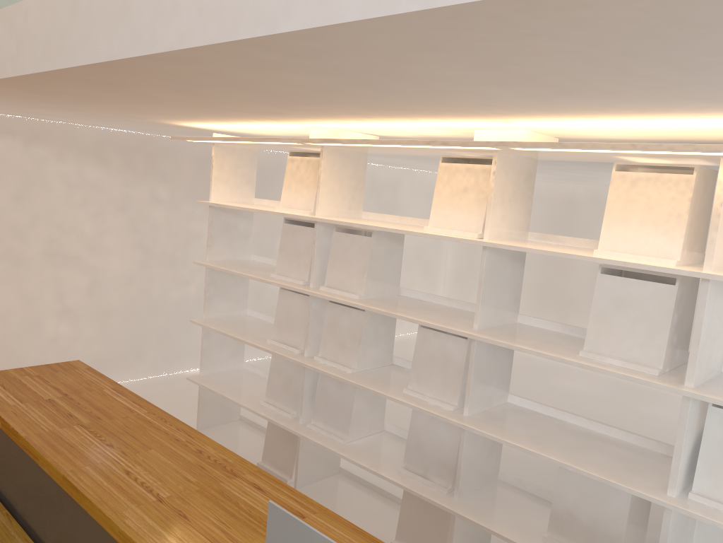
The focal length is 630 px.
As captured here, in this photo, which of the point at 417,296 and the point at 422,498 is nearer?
the point at 422,498

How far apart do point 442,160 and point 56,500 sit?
70.9 inches

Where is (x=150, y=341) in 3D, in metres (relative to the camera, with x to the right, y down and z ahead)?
(-1.60, 0.53, 4.76)

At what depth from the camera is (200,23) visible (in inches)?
49.4

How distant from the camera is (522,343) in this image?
2132mm

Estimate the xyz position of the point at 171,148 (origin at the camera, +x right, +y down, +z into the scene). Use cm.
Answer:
(-141, -91, 464)

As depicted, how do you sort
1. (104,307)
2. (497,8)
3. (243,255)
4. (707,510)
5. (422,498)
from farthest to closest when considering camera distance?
(104,307)
(243,255)
(422,498)
(707,510)
(497,8)

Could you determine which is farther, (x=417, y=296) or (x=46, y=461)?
(x=417, y=296)

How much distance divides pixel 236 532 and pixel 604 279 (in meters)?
1.35

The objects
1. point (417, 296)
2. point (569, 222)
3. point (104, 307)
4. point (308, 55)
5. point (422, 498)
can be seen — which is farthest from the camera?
point (569, 222)

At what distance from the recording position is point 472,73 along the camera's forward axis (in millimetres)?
1284

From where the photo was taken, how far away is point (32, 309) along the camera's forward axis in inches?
162

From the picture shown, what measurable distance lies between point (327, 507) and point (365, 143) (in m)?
1.65

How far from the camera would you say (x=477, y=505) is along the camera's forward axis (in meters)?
2.34

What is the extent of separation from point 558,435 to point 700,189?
3.11 feet

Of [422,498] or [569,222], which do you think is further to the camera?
[569,222]

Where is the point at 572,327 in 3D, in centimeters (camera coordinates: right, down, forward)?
(79, 21, 234)

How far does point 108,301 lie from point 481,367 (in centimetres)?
310

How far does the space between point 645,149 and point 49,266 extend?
12.3 ft

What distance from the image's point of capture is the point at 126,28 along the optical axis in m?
1.47

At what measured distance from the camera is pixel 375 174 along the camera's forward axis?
20.6ft

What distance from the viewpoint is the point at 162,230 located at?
184 inches

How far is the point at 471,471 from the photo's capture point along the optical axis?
2.41 meters
